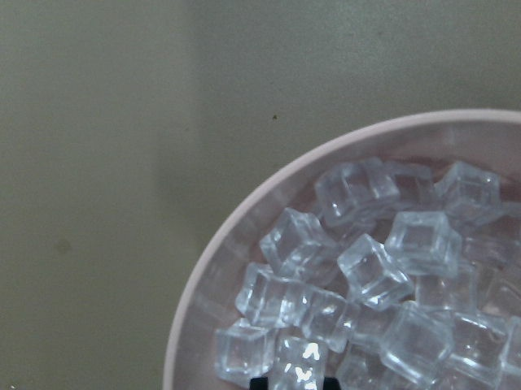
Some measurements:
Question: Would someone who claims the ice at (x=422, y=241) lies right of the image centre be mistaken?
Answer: No.

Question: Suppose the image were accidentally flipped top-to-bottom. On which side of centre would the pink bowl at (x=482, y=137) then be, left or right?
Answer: Right.

